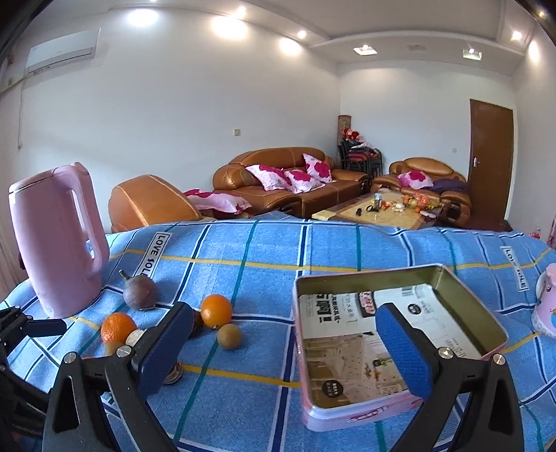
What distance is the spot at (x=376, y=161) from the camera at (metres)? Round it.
3.6
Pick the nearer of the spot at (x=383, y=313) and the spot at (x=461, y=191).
spot at (x=383, y=313)
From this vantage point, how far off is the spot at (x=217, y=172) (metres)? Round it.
2.4
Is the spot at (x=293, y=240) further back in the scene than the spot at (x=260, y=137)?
No.
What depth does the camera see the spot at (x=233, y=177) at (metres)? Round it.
2.3
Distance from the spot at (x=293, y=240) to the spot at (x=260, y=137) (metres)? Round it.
2.8
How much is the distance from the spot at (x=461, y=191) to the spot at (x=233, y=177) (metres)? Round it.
3.0
